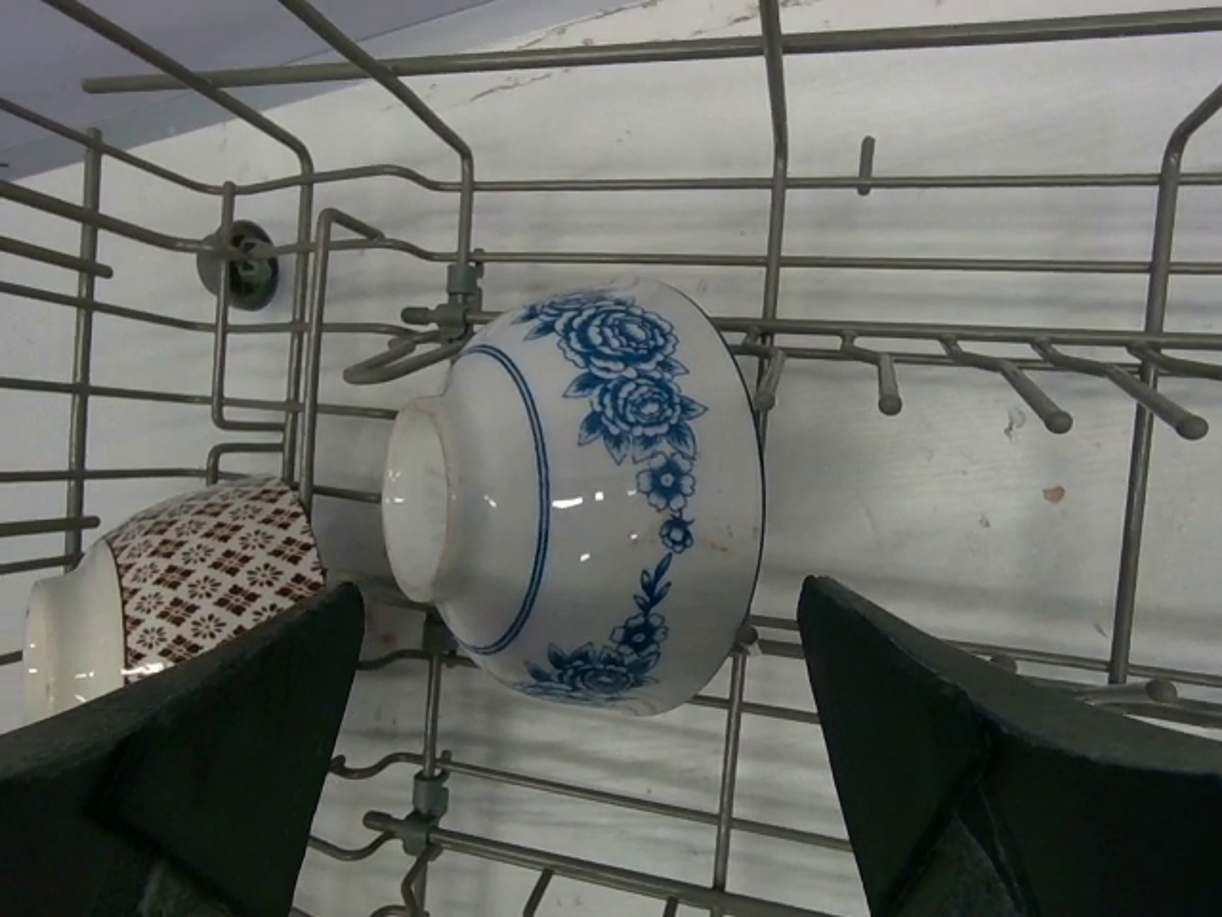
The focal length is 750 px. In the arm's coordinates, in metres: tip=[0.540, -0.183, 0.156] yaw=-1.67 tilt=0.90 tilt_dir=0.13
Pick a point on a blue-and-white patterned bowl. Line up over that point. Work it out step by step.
Blue-and-white patterned bowl: at (575, 491)
Going straight down, the gripper lands at: (586, 585)
Error right in the image ≈ -0.002 m
Error up in the image ≈ 0.019 m
Image right, in the arm's axes = (cos(yaw), sin(yaw)) = (cos(-1.67), sin(-1.67)) = (-0.099, -0.995)
Image up, in the arm's axes = (-sin(yaw), cos(yaw)) = (0.995, -0.099)
Move = error right × image right + error up × image up = -0.002 × (-0.099, -0.995) + 0.019 × (0.995, -0.099) = (0.019, 0.000) m
Target = tip + move = (0.540, -0.183) + (0.019, 0.000) = (0.559, -0.183) m
Length of the move = √(0.019² + 0.000²) = 0.019 m
Lined up already (within 0.02 m)? 0.019 < 0.02, so yes
